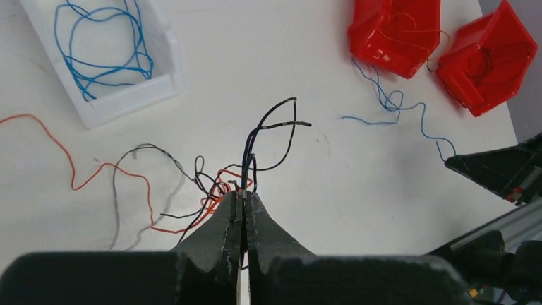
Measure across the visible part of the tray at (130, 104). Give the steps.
Real size ≈ 12.7 cm
Edge pixels: (51, 63), (159, 10)
Apparent size = √((159 − 51)² + (63 − 10)²) = 120 px
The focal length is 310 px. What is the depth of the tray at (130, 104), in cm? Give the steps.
Depth = focal length × real size / apparent size = 310 × 12.7 / 120 = 32.8 cm
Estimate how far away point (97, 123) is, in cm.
33.2
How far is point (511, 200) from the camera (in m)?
0.363
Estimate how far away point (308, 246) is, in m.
0.438
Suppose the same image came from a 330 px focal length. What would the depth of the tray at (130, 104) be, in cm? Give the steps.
Depth = focal length × real size / apparent size = 330 × 12.7 / 120 = 34.9 cm
